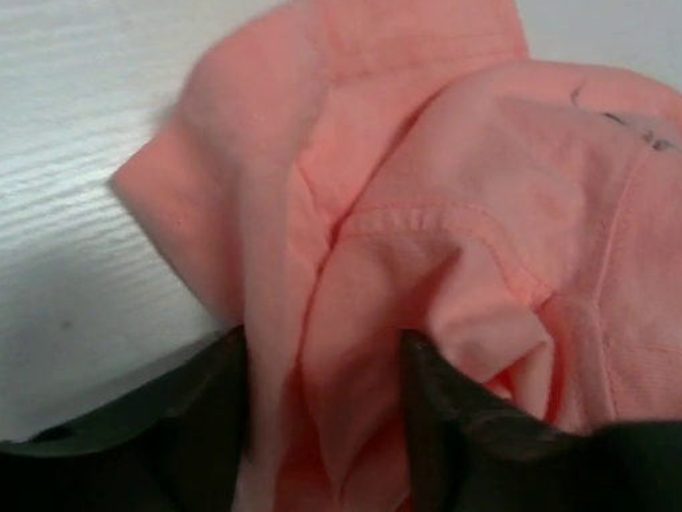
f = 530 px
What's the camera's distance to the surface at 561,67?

19.1 centimetres.

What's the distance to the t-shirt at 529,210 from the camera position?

15.1 centimetres.

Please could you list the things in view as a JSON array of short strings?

["crumpled pink cloth", "dark gripper fingers", "pale surface"]

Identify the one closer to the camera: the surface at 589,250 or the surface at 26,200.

The surface at 26,200.

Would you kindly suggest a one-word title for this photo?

Fabric

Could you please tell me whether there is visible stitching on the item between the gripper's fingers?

Yes, there are visible lines of stitching on it.

